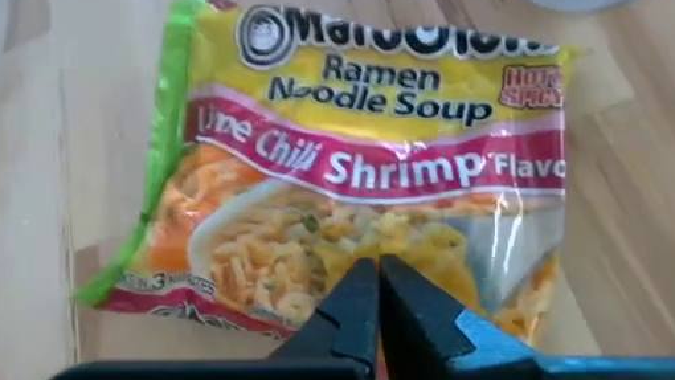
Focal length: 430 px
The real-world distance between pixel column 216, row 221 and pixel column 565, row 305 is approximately 4.2 in.
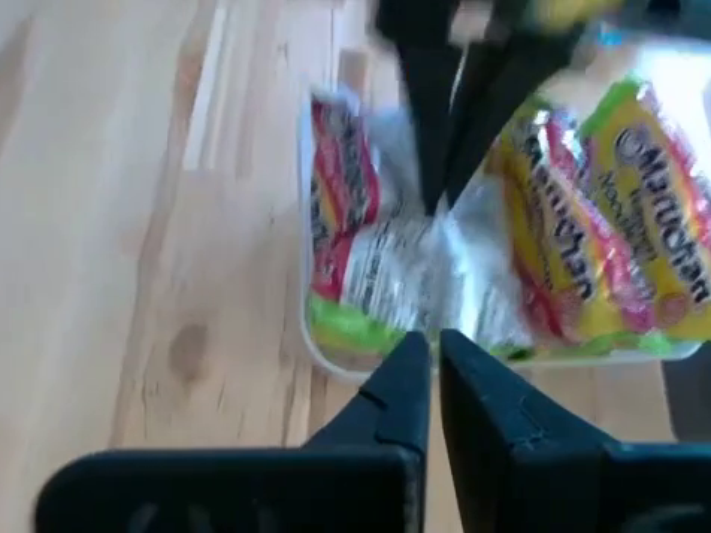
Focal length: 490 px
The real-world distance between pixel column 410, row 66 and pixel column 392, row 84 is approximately 7.5 in.
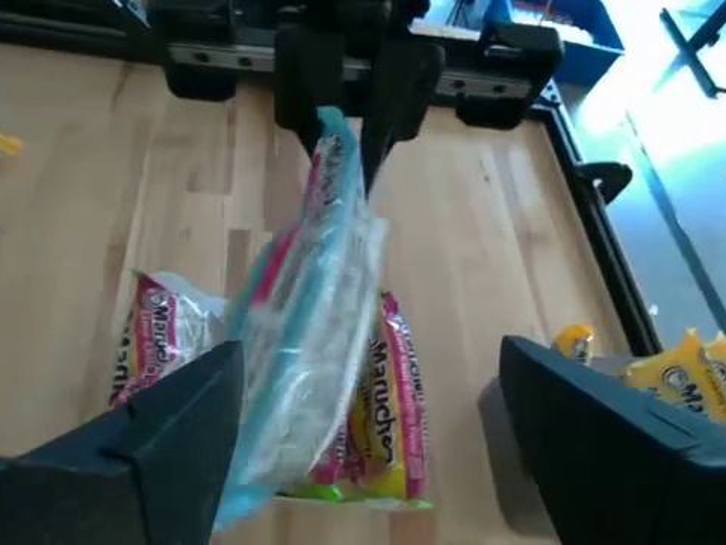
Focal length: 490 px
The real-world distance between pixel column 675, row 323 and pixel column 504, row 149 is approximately 58.1 in.
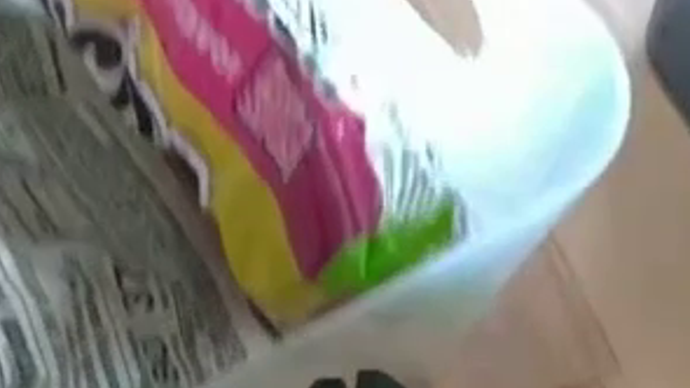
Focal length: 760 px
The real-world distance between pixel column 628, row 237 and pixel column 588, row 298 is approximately 0.8 in.
